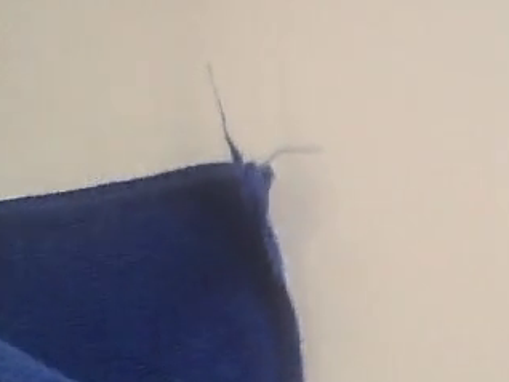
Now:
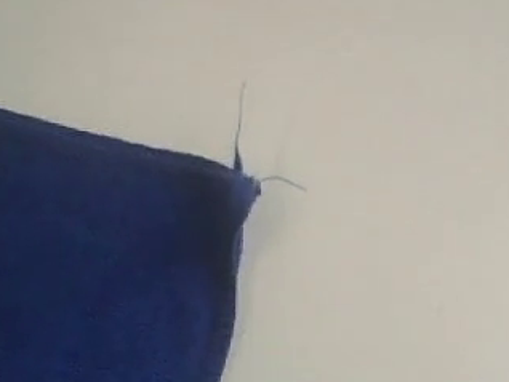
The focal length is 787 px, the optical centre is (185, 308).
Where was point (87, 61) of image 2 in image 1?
[59, 120]
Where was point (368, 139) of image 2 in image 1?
[372, 72]
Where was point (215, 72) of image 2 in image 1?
[187, 75]
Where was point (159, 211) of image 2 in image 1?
[178, 239]
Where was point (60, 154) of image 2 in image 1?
[62, 222]
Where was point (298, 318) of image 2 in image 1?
[365, 293]
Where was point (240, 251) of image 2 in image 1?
[277, 246]
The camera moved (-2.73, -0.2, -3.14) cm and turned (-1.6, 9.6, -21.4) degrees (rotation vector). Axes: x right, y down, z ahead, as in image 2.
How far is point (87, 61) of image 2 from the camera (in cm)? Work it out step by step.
In image 1: (59, 120)
Lens distortion: small
Corrected for the turn = (59, 120) rotated by (1.6, -9.6, 21.4) degrees = (7, 31)
Disparity in x = 7 - 87 = -80 px
Pixels from centre = 7 - 185 = -178 px
Depth = (focal length * move right - pixels from centre * move ahead) / disparity = (787 * (-2.73) - (-178) * (-3.14)) / (-80) = (-2148.51 - 558.92) / (-80) = -2707.43 / (-80) = 33.8 cm
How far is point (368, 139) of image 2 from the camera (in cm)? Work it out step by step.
In image 1: (372, 72)
Lens distortion: small
Corrected for the turn = (372, 72) rotated by (1.6, -9.6, 21.4) degrees = (315, 115)
Disparity in x = 315 - 368 = -53 px
Pixels from centre = 315 - 185 = 130 px
Depth = (focal length * move right - pixels from centre * move ahead) / disparity = (787 * (-2.73) - 130 * (-3.14)) / (-53) = (-2148.51 - (-408.2)) / (-53) = -1740.31 / (-53) = 32.8 cm
